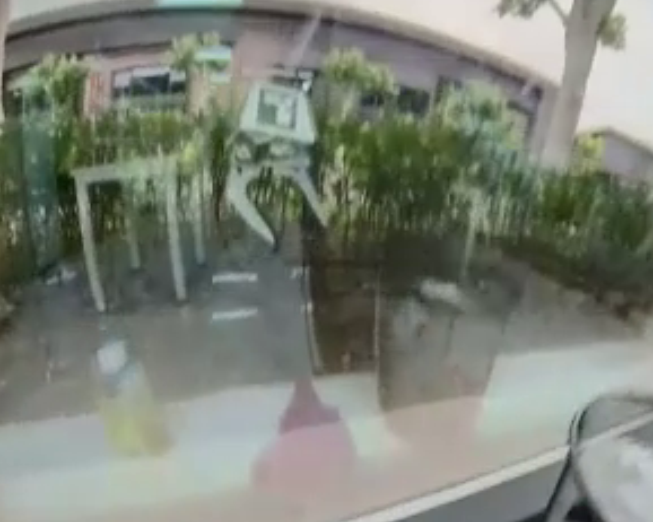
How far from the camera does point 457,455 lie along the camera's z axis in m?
0.35

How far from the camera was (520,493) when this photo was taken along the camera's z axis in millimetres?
290

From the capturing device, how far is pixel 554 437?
1.269 ft

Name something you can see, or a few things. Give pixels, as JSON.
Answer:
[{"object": "bin", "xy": [647, 482]}]

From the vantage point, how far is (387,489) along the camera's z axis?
1.072 feet
